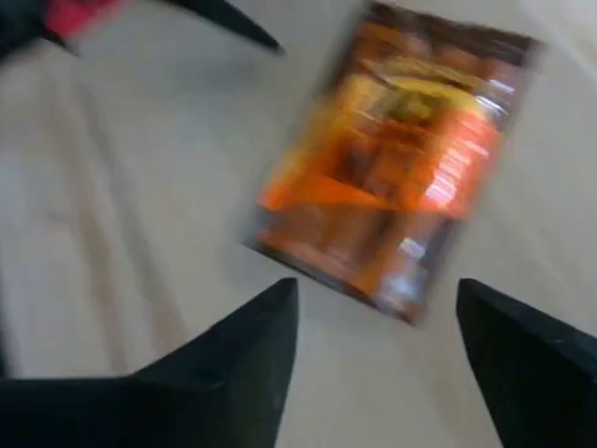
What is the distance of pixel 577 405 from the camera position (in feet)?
0.183

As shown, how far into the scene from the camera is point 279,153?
35.4cm

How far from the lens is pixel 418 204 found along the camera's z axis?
0.141m

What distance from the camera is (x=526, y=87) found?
0.151 m

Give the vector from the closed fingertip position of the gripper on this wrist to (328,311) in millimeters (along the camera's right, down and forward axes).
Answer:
(1, 48, 200)

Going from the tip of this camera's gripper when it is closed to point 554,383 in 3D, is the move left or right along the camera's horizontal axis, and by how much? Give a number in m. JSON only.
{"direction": "right", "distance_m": 0.019}

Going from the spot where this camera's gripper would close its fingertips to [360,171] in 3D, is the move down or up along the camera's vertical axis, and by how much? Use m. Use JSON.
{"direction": "up", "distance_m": 0.039}

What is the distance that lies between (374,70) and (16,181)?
0.434 metres

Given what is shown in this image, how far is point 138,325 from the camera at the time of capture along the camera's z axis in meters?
0.362

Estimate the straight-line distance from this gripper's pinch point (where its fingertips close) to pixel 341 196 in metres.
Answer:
0.052

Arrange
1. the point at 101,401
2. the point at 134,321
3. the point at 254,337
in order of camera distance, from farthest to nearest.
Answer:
1. the point at 134,321
2. the point at 254,337
3. the point at 101,401

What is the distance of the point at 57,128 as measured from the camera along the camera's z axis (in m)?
0.453

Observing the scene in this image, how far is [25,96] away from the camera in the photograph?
0.483m

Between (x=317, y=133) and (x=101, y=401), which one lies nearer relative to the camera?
(x=101, y=401)

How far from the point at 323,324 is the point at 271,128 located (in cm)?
17.6

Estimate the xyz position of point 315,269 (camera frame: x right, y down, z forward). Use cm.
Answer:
(0.6, 1.6, 14.4)

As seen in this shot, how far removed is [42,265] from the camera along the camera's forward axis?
415 mm

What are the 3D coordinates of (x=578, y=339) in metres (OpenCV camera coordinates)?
(0.049, 0.020, 0.065)

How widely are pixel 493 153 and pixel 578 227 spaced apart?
4.1 cm

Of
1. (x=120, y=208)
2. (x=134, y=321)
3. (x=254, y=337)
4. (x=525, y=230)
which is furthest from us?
(x=120, y=208)

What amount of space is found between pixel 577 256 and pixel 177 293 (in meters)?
0.305

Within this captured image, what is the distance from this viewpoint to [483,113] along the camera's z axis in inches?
5.91

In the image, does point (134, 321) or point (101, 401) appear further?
point (134, 321)

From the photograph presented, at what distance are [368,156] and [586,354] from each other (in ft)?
0.349

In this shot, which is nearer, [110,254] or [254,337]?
[254,337]

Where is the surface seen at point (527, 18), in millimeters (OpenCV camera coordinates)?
(185, -167, 305)

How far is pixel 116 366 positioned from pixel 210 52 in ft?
0.991
